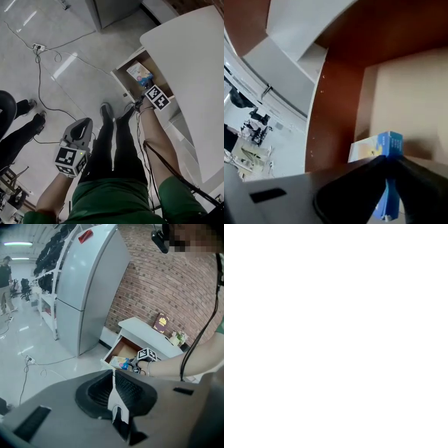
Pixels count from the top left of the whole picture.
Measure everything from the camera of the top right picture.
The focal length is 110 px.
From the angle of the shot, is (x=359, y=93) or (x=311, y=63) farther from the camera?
(x=359, y=93)

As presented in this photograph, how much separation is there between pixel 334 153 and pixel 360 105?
0.370ft

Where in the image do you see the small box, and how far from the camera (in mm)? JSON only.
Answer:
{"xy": [388, 143], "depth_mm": 111}

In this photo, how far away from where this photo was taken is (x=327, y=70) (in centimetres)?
22.6

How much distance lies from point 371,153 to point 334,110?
123mm

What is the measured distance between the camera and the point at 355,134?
253 mm

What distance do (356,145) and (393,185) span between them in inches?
3.25

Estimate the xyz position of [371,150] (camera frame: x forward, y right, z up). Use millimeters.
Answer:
(137, 40, -48)

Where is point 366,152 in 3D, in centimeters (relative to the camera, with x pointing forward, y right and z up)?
(14.7, 3.6, -5.4)

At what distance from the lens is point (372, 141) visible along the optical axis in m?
0.139

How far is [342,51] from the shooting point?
222mm

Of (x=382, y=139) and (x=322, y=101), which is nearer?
(x=382, y=139)

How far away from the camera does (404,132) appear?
15.2 cm

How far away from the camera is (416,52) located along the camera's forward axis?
0.149m

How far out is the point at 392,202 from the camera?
9.9 cm

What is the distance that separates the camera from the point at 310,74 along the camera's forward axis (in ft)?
0.760

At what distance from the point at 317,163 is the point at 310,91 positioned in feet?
1.498

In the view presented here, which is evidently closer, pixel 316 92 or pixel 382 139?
pixel 382 139
